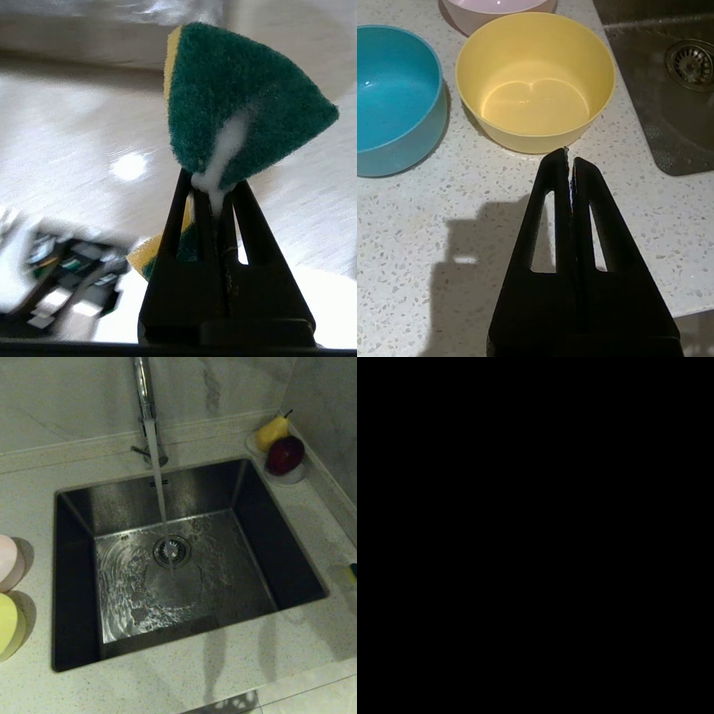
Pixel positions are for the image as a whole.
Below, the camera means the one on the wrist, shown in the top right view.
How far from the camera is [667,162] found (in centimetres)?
30.1

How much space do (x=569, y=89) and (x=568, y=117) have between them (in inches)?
1.19

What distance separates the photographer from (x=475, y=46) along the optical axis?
0.28 m

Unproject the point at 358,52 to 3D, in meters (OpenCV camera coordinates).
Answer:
(-0.140, -0.099, 0.283)

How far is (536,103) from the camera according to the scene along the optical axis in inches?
11.97

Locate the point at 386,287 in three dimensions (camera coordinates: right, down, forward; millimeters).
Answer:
(-98, 72, 237)

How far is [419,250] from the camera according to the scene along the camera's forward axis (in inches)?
9.77

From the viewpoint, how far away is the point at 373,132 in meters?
0.28

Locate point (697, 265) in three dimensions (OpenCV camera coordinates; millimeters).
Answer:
(111, 60, 251)

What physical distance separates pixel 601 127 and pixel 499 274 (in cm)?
14.5

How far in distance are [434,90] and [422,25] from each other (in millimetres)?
95

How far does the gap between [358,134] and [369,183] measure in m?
0.04

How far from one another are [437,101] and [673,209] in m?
0.18

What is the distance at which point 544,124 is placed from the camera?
0.968ft

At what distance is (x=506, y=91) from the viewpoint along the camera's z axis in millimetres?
308

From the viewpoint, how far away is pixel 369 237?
251 mm

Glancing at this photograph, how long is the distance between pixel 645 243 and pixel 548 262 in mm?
70

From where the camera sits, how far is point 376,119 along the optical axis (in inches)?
11.27
